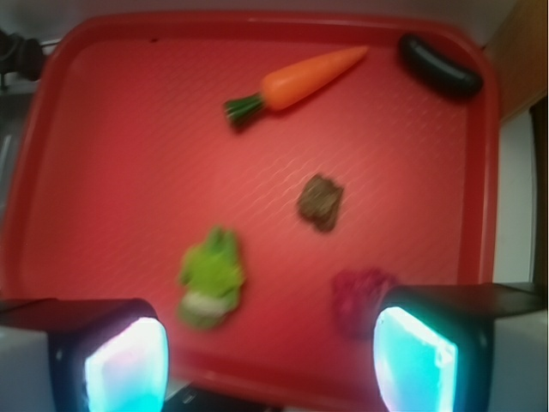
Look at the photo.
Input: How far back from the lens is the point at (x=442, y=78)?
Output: ~217 mm
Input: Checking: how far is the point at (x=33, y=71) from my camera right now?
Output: ~294 mm
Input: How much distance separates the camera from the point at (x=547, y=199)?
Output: ~198 mm
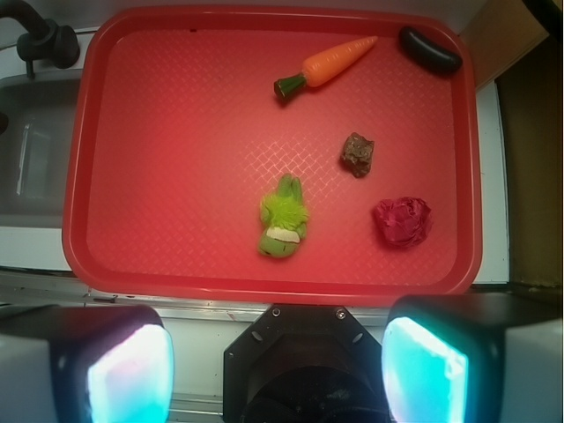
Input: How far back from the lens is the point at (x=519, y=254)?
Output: ~282 mm
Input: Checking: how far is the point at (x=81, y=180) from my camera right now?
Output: ~306 mm
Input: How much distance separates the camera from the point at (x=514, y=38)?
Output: ~234 mm
